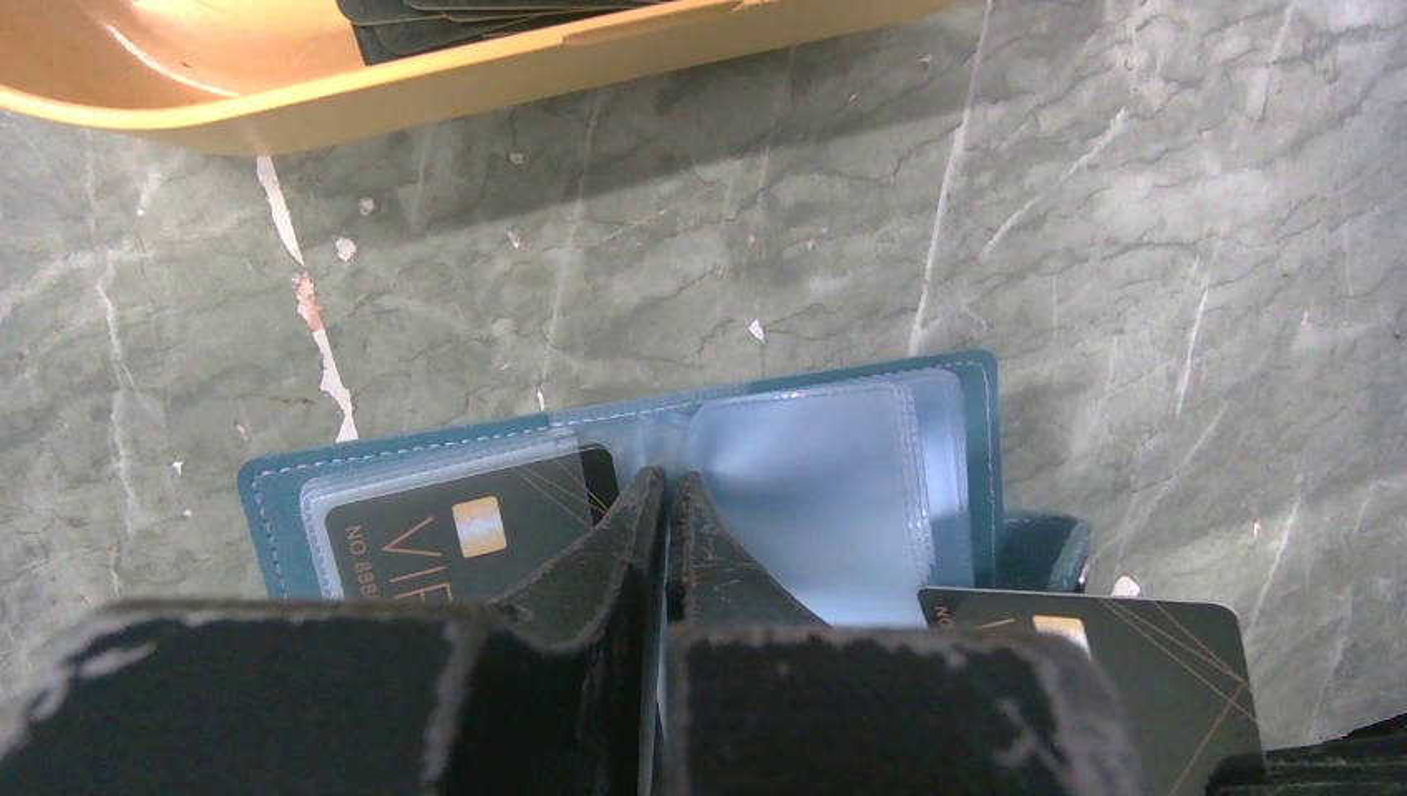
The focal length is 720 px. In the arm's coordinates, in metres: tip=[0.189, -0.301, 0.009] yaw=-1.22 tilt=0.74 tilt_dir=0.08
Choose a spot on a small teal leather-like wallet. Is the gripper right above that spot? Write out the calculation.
Small teal leather-like wallet: at (842, 456)
Going straight down, the gripper lands at: (666, 478)
Offset right in the picture ≈ 0.033 m
Offset up in the picture ≈ 0.008 m
Picture right, in the arm's axes = (cos(yaw), sin(yaw)) = (cos(-1.22), sin(-1.22)) = (0.344, -0.939)
Picture up, in the arm's axes = (-sin(yaw), cos(yaw)) = (0.939, 0.344)
Move = offset right · picture right + offset up · picture up = 0.033 · (0.344, -0.939) + 0.008 · (0.939, 0.344) = (0.019, -0.028) m
Goal = tip + move = (0.189, -0.301) + (0.019, -0.028) = (0.208, -0.329) m
Length of the move = √(0.019² + (-0.028)²) = 0.034 m
Lined up (within 0.02 m)? 0.034 ≥ 0.02, so no
